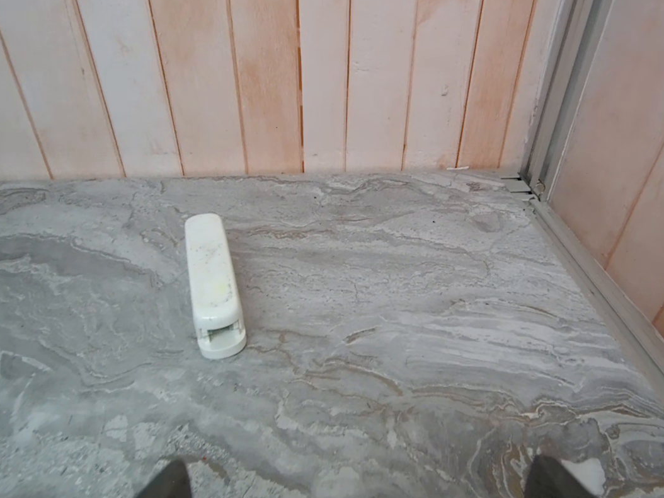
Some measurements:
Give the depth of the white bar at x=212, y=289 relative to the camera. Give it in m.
About 0.273 meters.
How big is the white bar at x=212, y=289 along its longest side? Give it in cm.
About 10.8 centimeters.
